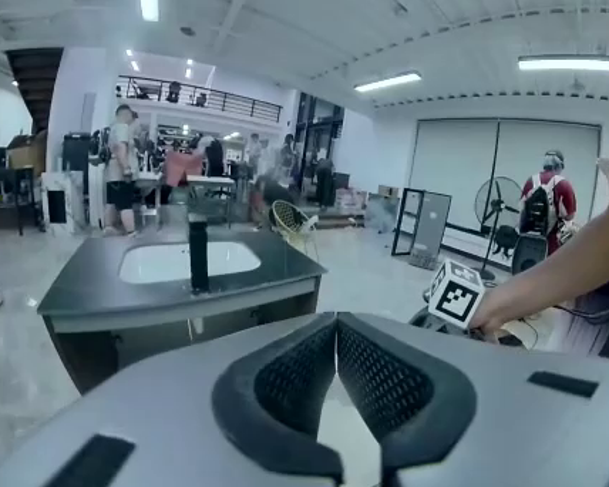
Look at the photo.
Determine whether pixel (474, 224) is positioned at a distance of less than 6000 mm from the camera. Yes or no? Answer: Yes
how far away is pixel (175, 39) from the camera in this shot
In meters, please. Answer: Approximately 2.098 m
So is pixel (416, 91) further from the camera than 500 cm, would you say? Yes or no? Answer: No
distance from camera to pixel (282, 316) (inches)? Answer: Approximately 38.8 in
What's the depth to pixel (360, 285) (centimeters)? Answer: Approximately 223.0 cm
